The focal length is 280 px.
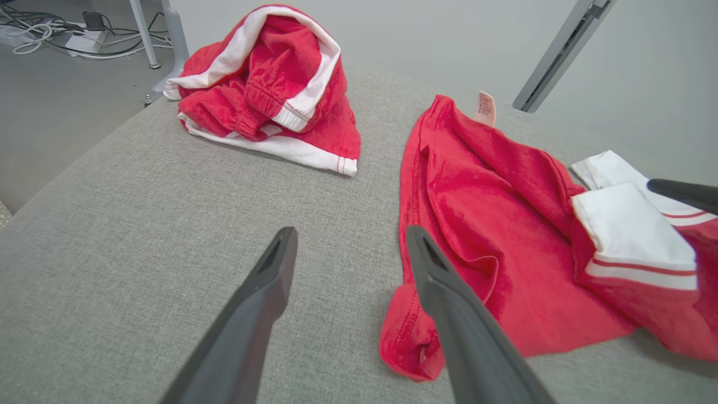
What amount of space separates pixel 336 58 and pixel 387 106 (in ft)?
0.442

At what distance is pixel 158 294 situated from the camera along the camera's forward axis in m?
0.163

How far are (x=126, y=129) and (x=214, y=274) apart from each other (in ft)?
0.629

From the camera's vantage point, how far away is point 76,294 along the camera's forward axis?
0.156 meters

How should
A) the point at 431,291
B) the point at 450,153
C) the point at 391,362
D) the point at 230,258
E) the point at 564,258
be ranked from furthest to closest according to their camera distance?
the point at 450,153 → the point at 564,258 → the point at 230,258 → the point at 391,362 → the point at 431,291

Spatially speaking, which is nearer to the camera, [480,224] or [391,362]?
[391,362]

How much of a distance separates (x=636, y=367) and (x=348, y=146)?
0.872ft

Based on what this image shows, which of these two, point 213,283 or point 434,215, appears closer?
point 213,283

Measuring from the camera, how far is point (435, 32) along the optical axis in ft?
2.057

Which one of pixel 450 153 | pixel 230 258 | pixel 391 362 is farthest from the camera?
pixel 450 153

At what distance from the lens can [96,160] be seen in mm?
225

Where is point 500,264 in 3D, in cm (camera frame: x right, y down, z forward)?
(9.2, 4.4, 17.8)

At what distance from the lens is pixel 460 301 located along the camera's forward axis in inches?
2.75

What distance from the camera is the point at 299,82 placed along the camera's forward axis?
20.8cm

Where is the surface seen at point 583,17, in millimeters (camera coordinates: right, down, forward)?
(469, -374, 547)

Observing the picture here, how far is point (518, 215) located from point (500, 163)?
52 mm

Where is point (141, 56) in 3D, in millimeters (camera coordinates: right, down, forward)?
(-855, -555, 1056)

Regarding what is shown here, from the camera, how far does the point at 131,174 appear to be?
21.6 centimetres

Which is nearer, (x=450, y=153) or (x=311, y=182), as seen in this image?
(x=311, y=182)

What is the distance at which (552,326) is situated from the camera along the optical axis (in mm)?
177

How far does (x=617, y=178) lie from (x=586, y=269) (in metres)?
0.203

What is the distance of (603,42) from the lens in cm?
56.5

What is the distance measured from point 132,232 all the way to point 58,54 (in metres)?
1.418
